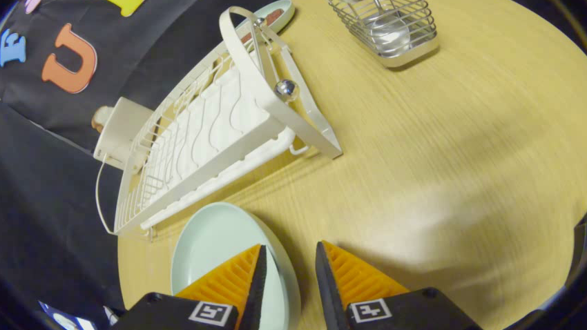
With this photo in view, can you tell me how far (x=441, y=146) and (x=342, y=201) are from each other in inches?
3.73

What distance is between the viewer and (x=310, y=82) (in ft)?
0.837

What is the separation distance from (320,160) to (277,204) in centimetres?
6.2

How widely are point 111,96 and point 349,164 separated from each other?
0.962 m

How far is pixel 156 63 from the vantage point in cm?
60.4

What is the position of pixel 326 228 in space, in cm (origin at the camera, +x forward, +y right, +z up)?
(17.3, 2.7, -5.9)

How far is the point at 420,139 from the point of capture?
0.155 meters

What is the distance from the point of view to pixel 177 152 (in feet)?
1.247

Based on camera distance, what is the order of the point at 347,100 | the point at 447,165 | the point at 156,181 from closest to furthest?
the point at 447,165
the point at 347,100
the point at 156,181

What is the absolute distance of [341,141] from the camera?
7.77 inches

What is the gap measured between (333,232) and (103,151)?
0.597 meters

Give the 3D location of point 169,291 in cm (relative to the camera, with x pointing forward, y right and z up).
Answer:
(26.3, -20.2, -24.3)

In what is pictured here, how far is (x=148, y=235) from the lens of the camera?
1.198 ft

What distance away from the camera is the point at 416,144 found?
0.512 feet

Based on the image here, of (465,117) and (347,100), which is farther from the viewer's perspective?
(347,100)

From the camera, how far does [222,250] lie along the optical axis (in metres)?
0.219

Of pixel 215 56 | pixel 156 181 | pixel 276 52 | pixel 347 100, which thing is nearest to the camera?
pixel 347 100

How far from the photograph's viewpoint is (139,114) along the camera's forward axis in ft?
1.778

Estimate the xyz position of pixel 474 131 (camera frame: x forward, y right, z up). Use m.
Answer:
(0.128, 0.142, 0.028)

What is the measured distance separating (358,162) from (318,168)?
1.47 inches

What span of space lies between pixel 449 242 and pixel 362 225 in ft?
0.231

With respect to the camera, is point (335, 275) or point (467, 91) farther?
point (467, 91)

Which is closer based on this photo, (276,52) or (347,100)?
(347,100)
